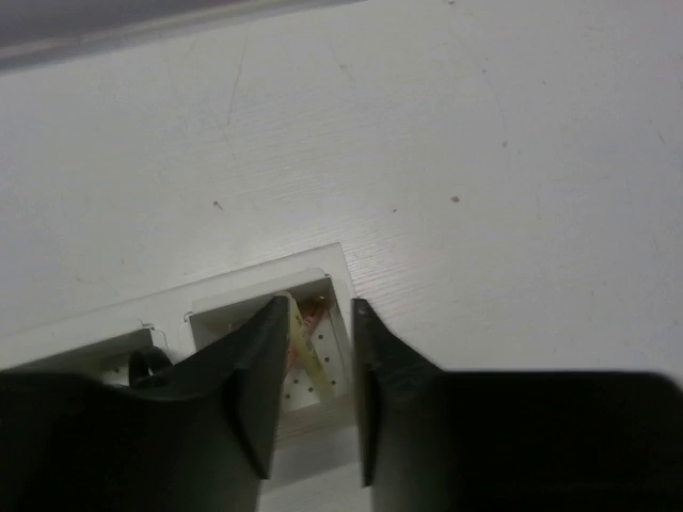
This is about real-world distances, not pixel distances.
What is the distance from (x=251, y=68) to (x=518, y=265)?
29.6cm

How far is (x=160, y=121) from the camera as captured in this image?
36.7 cm

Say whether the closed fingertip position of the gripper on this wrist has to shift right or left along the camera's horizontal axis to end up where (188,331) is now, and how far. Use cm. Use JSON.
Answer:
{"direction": "left", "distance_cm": 6.6}

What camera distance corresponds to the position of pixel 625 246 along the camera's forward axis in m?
0.37

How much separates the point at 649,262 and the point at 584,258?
0.06 meters

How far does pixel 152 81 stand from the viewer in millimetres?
375

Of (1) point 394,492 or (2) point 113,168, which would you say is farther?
(2) point 113,168

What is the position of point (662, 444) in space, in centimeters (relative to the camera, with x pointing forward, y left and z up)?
(3.1, -2.4, -1.4)

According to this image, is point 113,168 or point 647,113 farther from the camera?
point 647,113

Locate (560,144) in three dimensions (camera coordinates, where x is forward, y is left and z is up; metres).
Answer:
(0.385, -0.211, 0.107)

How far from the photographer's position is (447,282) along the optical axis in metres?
0.35

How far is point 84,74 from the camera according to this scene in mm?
373

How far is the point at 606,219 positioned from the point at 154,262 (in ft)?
1.30

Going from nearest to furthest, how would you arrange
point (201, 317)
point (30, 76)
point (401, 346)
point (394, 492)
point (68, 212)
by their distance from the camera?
point (394, 492) → point (401, 346) → point (201, 317) → point (68, 212) → point (30, 76)

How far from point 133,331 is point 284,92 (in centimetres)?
26.2

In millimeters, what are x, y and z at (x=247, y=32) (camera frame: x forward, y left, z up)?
(390, 81, 214)

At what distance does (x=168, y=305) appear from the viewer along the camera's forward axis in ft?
0.69

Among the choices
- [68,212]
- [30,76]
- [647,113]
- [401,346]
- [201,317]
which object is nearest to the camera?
[401,346]

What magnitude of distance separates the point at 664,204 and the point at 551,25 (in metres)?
0.20

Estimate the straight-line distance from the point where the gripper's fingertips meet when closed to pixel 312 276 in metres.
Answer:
0.07

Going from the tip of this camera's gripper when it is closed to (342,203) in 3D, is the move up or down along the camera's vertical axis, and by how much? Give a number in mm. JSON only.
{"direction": "up", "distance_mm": 66}

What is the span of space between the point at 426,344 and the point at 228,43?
324 millimetres

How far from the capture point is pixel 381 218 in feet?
1.18

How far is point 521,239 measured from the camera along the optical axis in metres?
0.36

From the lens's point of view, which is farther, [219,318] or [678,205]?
[678,205]

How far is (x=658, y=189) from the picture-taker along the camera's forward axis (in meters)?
0.38

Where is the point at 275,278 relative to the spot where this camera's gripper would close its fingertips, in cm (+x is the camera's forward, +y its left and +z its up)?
(6.6, 2.4, 0.7)
